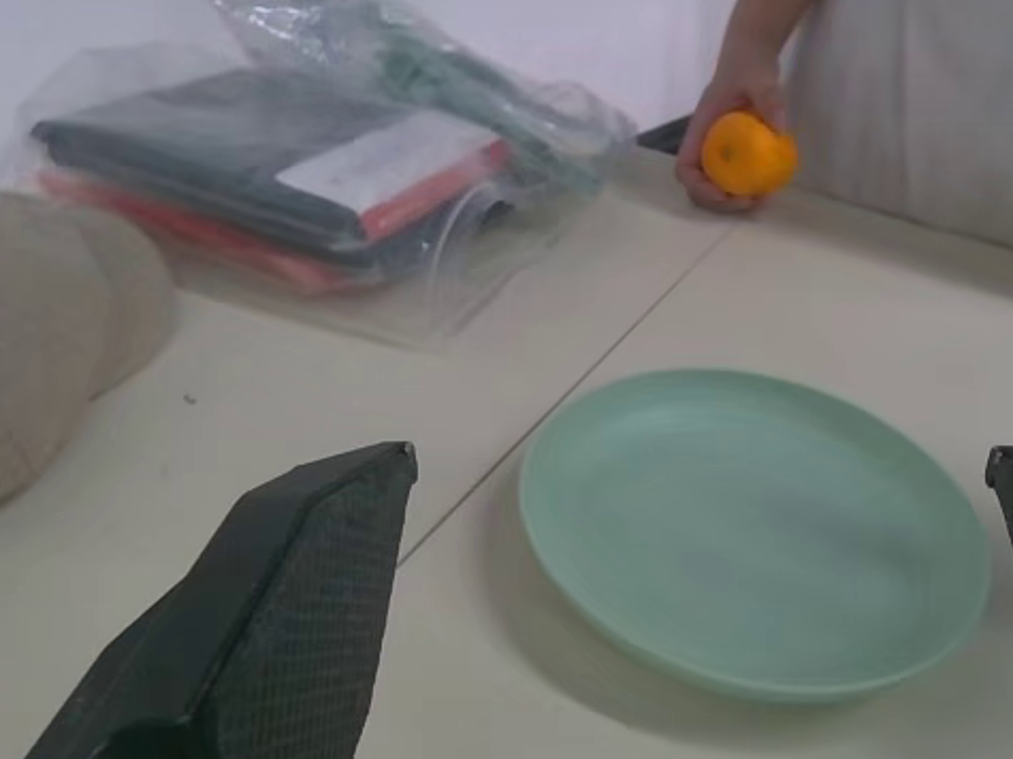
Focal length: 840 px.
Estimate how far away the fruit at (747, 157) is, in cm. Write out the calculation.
Physical span: about 7.0 cm
Opposite edges: (708, 134), (785, 180)
Span in pixels = sqrt((785 - 708)^2 + (180 - 134)^2) = 90 px
Depth = focal length * physical span / span in pixels = 840 * 7.0 / 90 = 65.3 cm
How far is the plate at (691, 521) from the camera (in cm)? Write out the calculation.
Physical span: about 18.8 cm
Opposite edges: (521, 479), (985, 594)
Span in pixels = sqrt((985 - 521)^2 + (594 - 479)^2) = 478 px
Depth = focal length * physical span / span in pixels = 840 * 18.8 / 478 = 33.0 cm
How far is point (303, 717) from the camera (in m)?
0.07
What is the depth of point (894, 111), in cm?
70.0
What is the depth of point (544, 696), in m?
0.28
